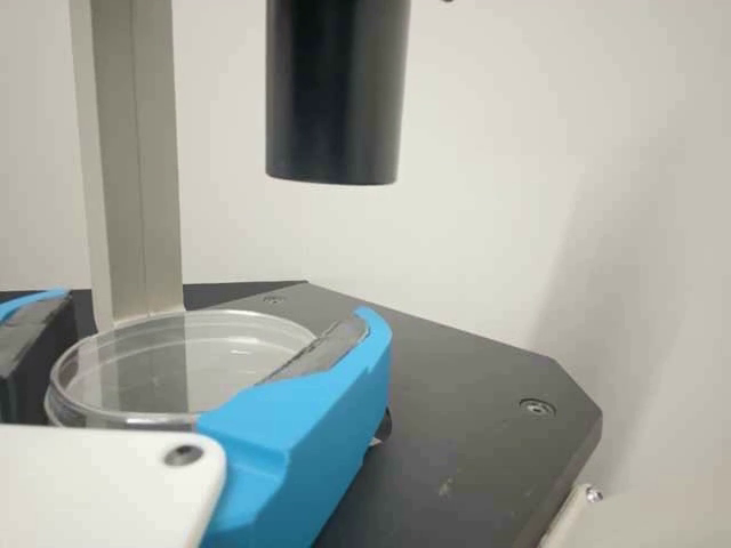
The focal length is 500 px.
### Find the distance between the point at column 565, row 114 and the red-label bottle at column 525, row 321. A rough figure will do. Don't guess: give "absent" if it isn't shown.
absent

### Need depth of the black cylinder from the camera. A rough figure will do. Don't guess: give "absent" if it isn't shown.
139 mm

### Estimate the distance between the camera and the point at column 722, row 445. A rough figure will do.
256 mm

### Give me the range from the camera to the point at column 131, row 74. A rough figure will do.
219 mm

